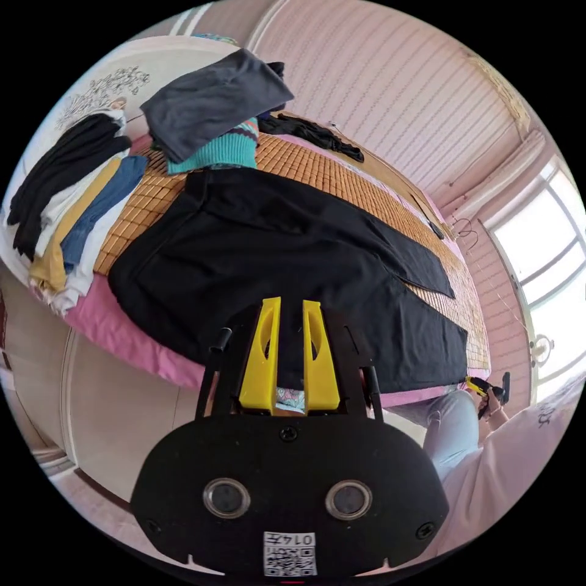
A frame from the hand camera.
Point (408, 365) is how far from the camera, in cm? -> 34.9 centimeters
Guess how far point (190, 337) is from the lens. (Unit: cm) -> 21.4 centimeters
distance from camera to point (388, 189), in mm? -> 864 millimeters
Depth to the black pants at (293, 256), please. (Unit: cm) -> 31.7 centimeters
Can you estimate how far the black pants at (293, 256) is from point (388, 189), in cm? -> 101.9 centimeters
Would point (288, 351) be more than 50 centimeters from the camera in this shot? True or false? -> false
